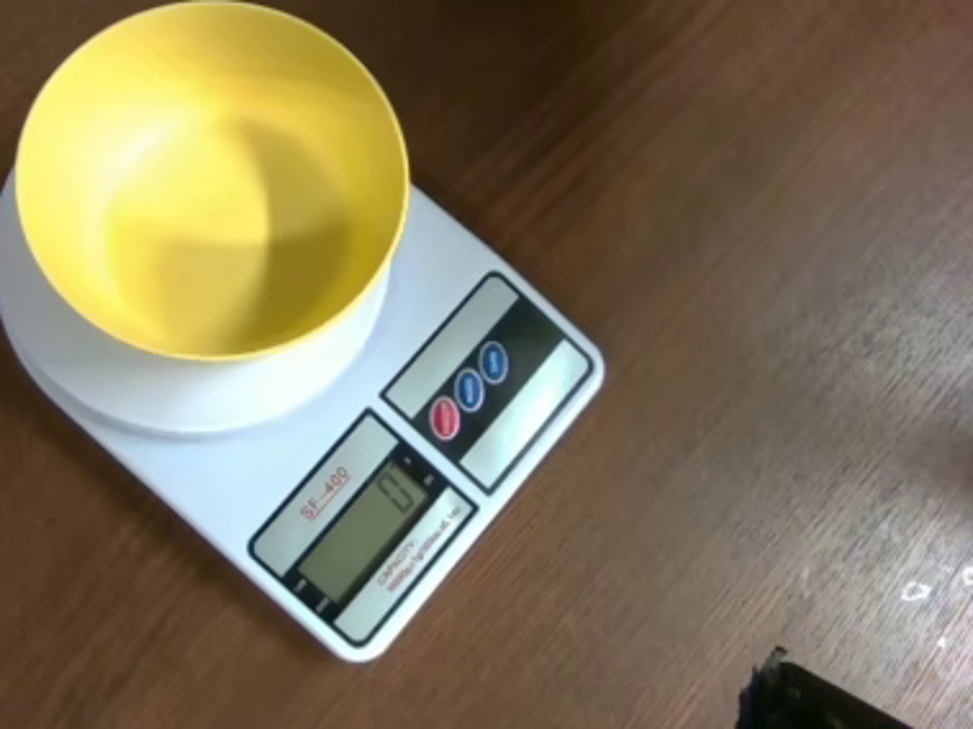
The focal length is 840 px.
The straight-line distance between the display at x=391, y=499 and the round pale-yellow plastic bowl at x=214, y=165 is 13.7 centimeters.
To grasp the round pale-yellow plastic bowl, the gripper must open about 11.9 centimeters.
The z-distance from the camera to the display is 30.6 centimeters.
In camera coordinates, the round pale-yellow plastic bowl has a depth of 30.0 centimeters.
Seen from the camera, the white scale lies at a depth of 30.4 centimeters.
